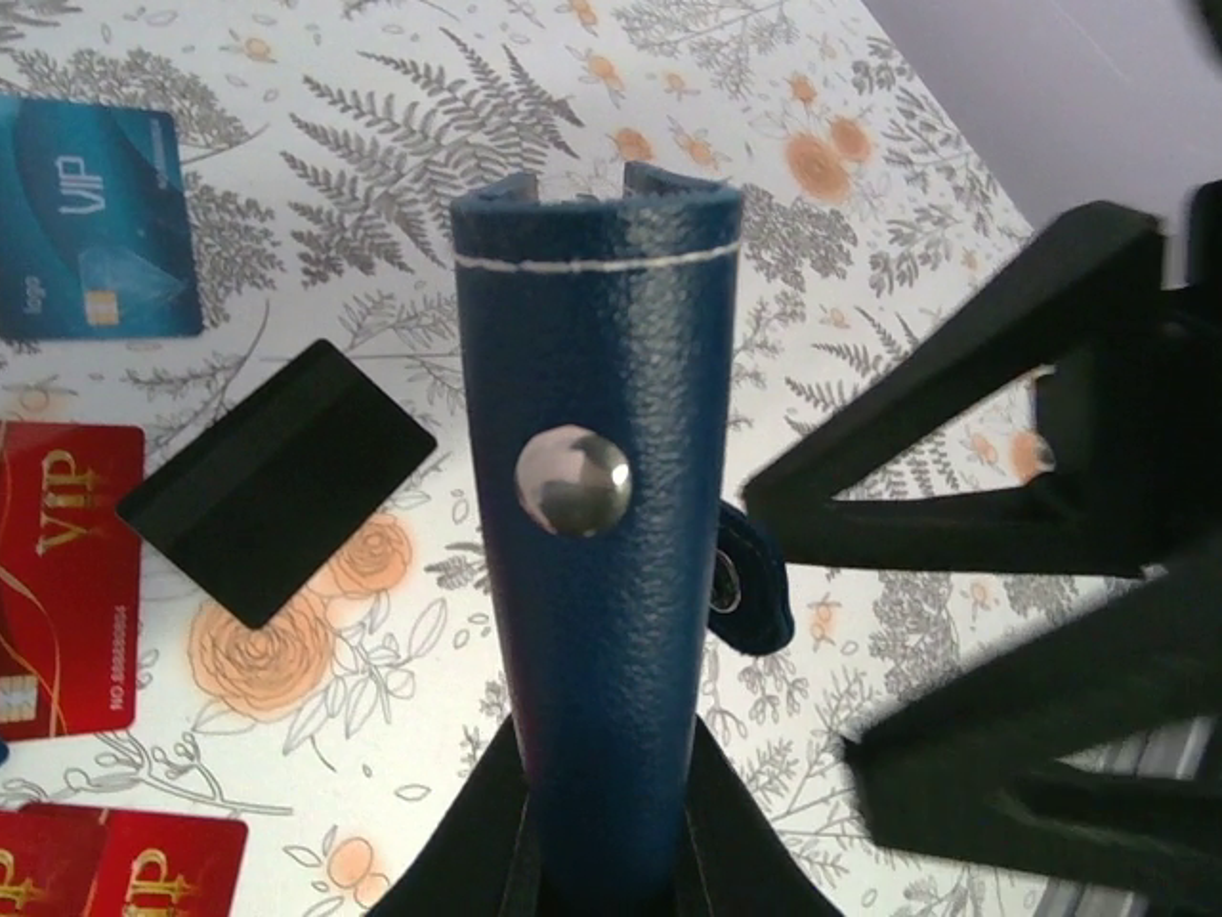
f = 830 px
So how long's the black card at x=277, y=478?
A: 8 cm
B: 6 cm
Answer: A
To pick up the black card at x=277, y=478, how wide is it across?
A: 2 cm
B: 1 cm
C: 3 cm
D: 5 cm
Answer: D
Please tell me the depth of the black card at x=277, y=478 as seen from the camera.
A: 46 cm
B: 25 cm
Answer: B
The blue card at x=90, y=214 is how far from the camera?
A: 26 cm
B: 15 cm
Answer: A
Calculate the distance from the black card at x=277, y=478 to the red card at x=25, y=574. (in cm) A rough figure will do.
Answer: 7 cm.
